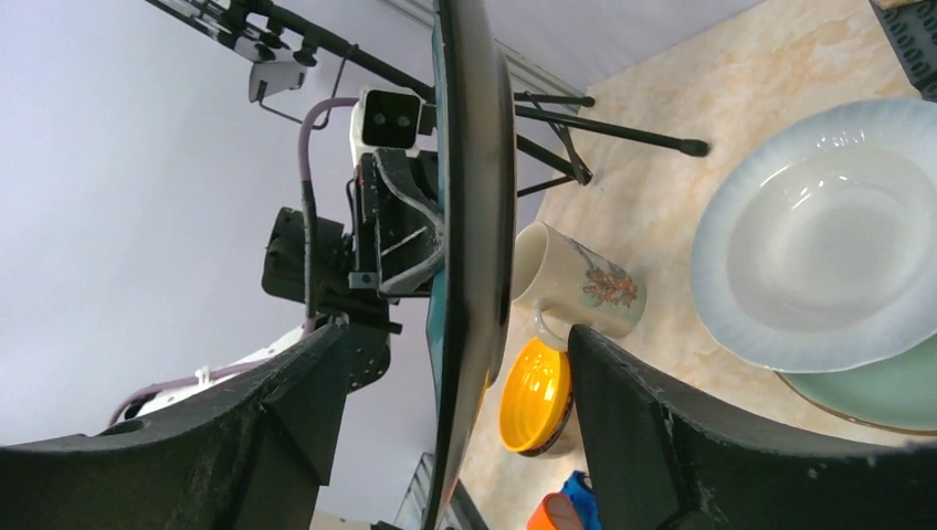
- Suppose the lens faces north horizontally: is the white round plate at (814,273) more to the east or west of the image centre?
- east
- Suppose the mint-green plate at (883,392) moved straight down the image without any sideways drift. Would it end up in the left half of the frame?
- no
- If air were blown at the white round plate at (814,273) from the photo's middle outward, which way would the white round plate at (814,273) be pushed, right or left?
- right
